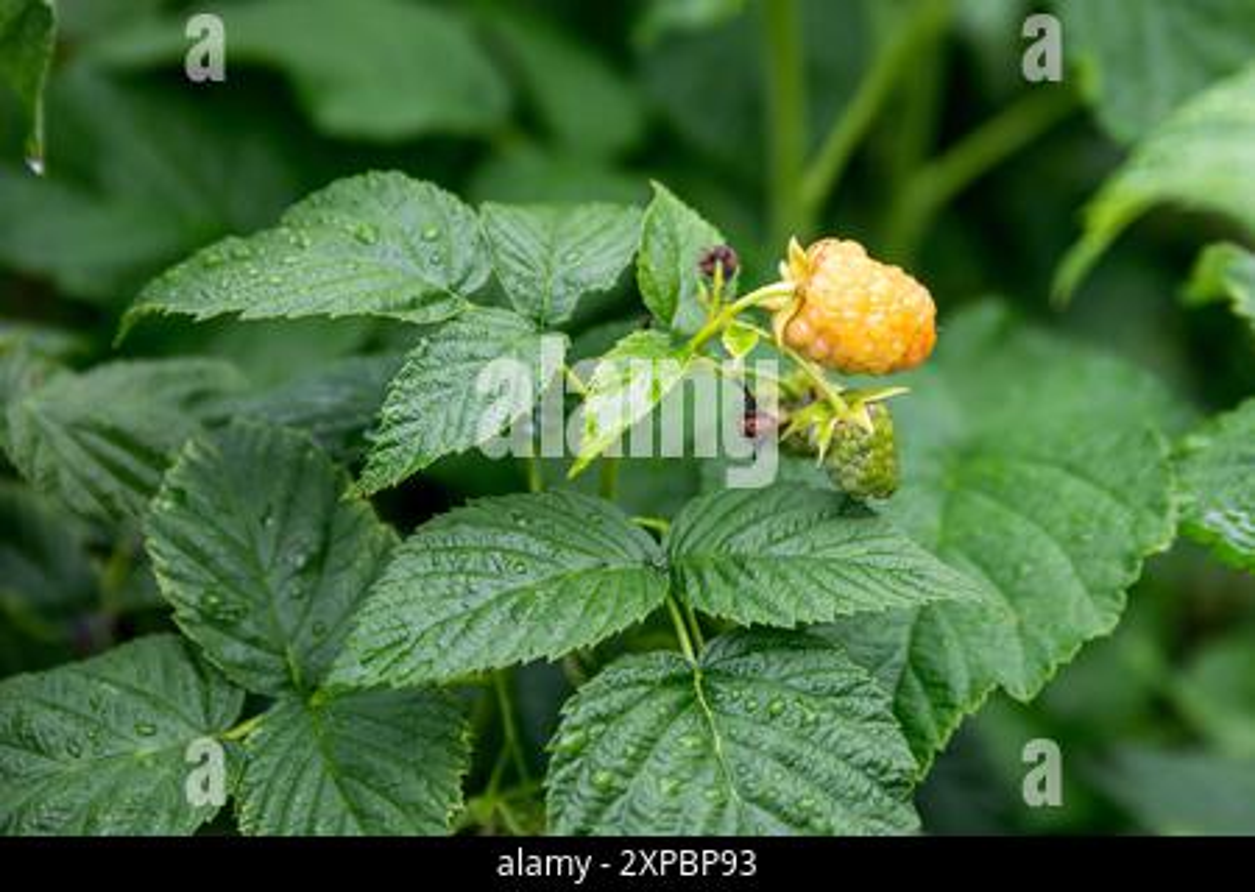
**How long is the yellow raspberry? Answer in inches.**
Approx. 0.8 inches.

**the yellow raspberry how wide
Answer in inches.**
Approx. 0.6 inches.

**Determine the distance from the raspberry stem seen at (737, 310) to the green leaf seen at (1016, 517). Answer in inches.**
Approx. 3.1 inches.

